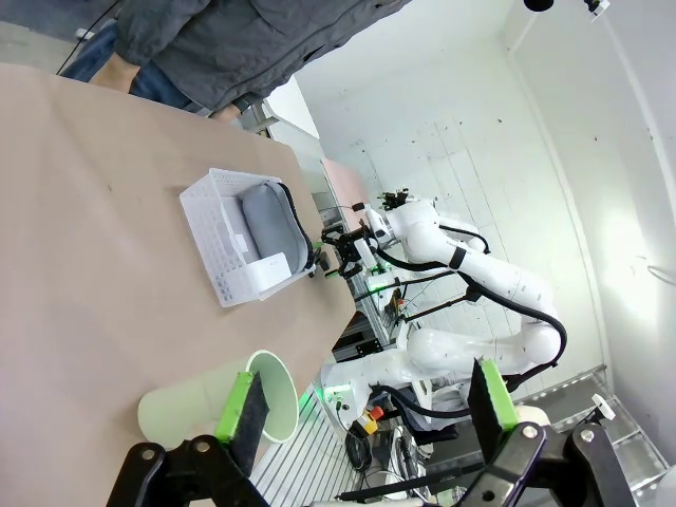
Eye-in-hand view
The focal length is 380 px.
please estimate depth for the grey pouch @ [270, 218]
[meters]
0.733 m
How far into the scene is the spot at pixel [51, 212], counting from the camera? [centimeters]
32.5 cm
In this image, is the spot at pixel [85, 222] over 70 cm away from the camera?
no
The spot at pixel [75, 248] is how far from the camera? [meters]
0.346 m
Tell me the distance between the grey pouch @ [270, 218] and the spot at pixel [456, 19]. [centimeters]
255.0 cm
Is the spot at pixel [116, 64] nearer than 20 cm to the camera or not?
no
